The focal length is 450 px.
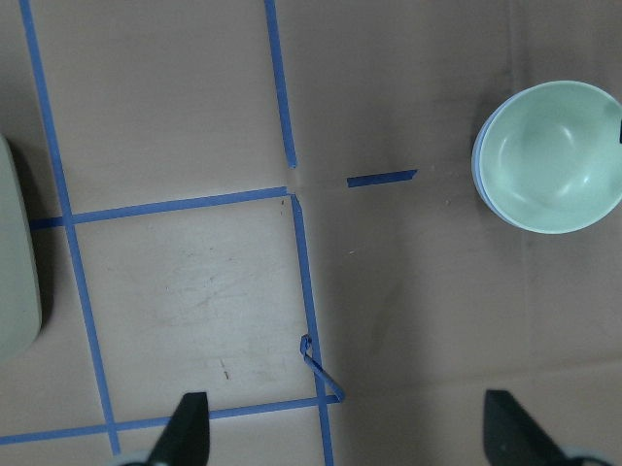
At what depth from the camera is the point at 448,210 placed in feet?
1.575

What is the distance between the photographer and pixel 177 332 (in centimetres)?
49.2

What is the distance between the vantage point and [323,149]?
46.7cm

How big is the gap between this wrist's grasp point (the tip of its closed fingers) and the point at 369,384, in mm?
367

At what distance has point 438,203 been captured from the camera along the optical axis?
0.479 m

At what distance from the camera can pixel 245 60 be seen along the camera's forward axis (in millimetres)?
453

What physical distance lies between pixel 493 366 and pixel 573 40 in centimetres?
35.7

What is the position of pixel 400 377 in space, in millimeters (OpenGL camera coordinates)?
(96, -163, -505)

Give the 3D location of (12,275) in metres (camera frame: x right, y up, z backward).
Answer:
(-0.297, -0.042, -0.439)

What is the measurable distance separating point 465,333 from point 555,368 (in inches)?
4.46

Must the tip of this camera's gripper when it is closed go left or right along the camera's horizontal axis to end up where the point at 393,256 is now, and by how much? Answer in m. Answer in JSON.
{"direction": "right", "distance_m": 0.072}

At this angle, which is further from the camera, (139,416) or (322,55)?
(139,416)

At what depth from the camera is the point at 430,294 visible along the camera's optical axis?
1.615ft

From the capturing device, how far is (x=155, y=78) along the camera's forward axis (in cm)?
45.4

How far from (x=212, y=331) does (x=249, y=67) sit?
0.282 metres

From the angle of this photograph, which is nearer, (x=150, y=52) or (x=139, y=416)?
(x=150, y=52)

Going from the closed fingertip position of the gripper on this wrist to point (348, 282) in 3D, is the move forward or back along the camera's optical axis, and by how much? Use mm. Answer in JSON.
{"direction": "forward", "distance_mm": 328}

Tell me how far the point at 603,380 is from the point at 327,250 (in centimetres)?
35.0

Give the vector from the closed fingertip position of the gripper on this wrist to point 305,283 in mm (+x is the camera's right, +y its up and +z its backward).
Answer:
(-22, 2, -327)

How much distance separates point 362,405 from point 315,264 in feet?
0.565

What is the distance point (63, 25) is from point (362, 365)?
471mm

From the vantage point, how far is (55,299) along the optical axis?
0.484 meters

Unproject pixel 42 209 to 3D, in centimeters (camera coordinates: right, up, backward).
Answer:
(-28.6, 2.4, -47.0)

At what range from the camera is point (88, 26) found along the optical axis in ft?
1.462

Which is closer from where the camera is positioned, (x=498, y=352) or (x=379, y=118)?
(x=379, y=118)
